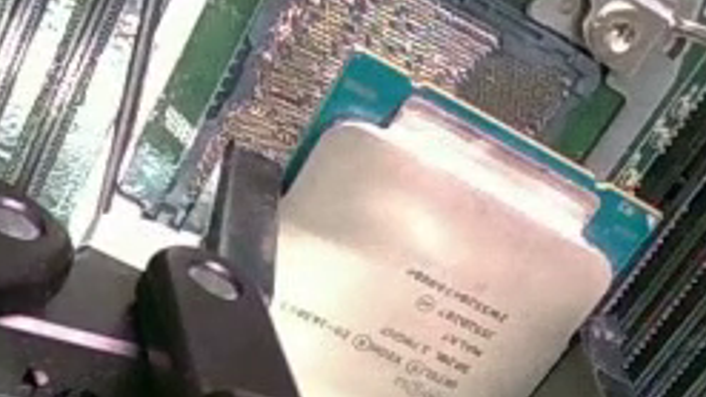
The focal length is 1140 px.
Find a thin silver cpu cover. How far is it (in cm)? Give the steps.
Location: (444, 252)
Endpoints: (283, 203), (556, 359)
Size in pixels = √((556 - 283)² + (359 - 203)²) = 314 px
Actual size ≈ 4.2 cm
Distance = focal length × actual size / size in pixels = 1140 × 4.2 / 314 = 15.2 cm
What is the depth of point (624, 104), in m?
0.180
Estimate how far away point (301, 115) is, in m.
0.178
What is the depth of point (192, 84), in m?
0.175
